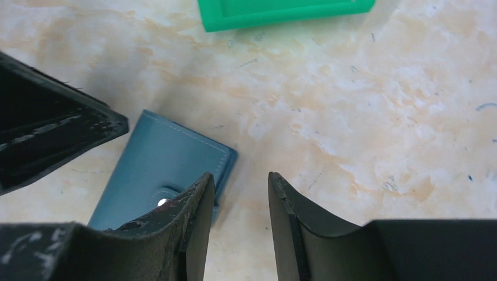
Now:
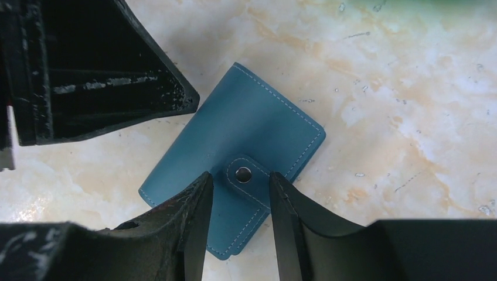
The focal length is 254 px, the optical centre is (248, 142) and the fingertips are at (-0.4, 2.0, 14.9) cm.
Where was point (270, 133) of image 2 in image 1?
[184, 164]
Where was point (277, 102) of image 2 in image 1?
[186, 137]
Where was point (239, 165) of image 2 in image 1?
[160, 198]
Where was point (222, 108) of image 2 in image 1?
[139, 151]
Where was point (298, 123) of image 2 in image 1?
[207, 150]
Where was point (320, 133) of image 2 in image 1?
[226, 153]
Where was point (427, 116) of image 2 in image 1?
[320, 117]
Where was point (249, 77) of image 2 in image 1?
[157, 122]
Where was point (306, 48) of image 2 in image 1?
[207, 83]
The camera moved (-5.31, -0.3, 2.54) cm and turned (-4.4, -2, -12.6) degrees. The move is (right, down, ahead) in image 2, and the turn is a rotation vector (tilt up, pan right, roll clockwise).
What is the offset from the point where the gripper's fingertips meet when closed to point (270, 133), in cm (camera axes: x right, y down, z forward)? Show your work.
Match in image 1: (184, 164)
Lens distortion: small
Corrected for the turn = (184, 164) rotated by (4.4, 2, 12.6) degrees = (192, 131)
Shift in x = 192 - 270 = -78 px
Pixels from centre = 192 - 248 = -56 px
Depth = (focal length * move right - pixels from centre * move ahead) / shift = (254 * (-5.31) - (-56) * 2.54) / (-78) = (-1348.74 - (-142.24)) / (-78) = -1206.5 / (-78) = 15.5 cm
Right of the camera = (x - centre x) * depth / focal length = (270 - 248) * 15.5 / 254 = 1.3 cm
Down from the camera = (y - centre y) * depth / focal length = (133 - 142) * 15.5 / 254 = -0.5 cm
Offset = (right, down, depth) - fingertips = (1.3, -0.5, 15.5) - (-0.4, 2.0, 14.9) = (1.7, -2.5, 0.6) cm
Would closing now pinch that exact spot? no
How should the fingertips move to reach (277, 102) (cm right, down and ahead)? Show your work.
Match in image 1: (186, 137)
Lens distortion: small
Corrected for the turn = (186, 137) rotated by (4.4, 2, 12.6) degrees = (200, 105)
Shift in x = 200 - 277 = -77 px
Pixels from centre = 200 - 248 = -48 px
Depth = (focal length * move right - pixels from centre * move ahead) / shift = (254 * (-5.31) - (-48) * 2.54) / (-77) = (-1348.74 - (-121.92)) / (-77) = -1226.82 / (-77) = 15.9 cm
Right of the camera = (x - centre x) * depth / focal length = (277 - 248) * 15.9 / 254 = 1.8 cm
Down from the camera = (y - centre y) * depth / focal length = (102 - 142) * 15.9 / 254 = -2.5 cm
Offset = (right, down, depth) - fingertips = (1.8, -2.5, 15.9) - (-0.4, 2.0, 14.9) = (2.2, -4.5, 1.0) cm
Would closing now pinch that exact spot? no
